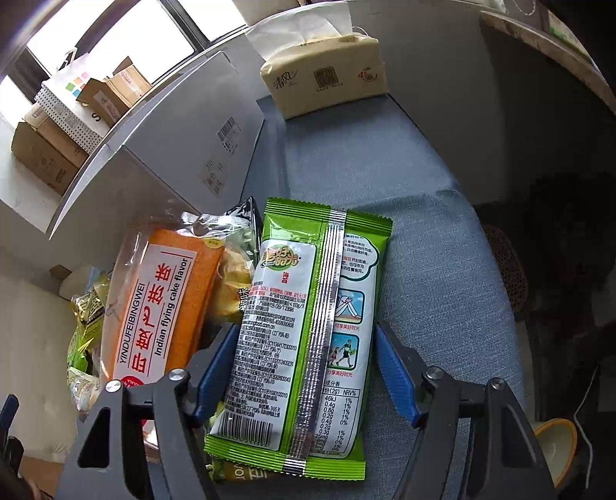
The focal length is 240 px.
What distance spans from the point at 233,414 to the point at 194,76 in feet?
0.818

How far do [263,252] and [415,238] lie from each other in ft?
0.309

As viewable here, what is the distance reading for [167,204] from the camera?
0.479 feet

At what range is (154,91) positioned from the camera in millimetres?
266

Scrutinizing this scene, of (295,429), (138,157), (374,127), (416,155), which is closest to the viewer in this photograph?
(295,429)

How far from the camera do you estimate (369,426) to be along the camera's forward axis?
4.06 inches

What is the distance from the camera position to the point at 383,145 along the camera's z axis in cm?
18.1

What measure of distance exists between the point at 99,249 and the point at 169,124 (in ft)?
0.653

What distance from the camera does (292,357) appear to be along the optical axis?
0.100m

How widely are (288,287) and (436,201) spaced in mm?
118

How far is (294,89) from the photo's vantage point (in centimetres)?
21.3

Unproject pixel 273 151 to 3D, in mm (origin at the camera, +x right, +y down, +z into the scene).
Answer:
(-33, -124, 232)

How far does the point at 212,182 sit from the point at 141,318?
12.1 cm

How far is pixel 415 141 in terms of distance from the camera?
0.566ft

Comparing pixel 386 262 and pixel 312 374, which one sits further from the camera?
pixel 386 262

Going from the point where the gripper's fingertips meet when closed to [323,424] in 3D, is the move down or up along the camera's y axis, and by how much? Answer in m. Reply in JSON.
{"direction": "down", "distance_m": 0.034}

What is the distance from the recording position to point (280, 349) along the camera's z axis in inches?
4.00

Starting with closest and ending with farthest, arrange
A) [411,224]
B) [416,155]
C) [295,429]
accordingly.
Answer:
[295,429] < [411,224] < [416,155]

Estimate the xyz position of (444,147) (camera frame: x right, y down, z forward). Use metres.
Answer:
(0.316, -0.266, 0.413)

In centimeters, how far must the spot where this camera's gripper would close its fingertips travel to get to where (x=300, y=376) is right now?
3.5

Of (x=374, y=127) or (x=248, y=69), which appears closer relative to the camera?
(x=374, y=127)

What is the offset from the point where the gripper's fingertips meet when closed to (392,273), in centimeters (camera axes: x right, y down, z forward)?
(5.2, -3.2, 0.6)

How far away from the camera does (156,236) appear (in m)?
0.130

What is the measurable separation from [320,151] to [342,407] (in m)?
0.205

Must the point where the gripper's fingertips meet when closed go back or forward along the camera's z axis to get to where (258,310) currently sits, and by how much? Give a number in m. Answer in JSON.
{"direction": "back", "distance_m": 0.020}

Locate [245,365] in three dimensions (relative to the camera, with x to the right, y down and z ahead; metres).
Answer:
(-0.026, 0.045, 0.097)

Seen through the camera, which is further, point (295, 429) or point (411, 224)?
point (411, 224)
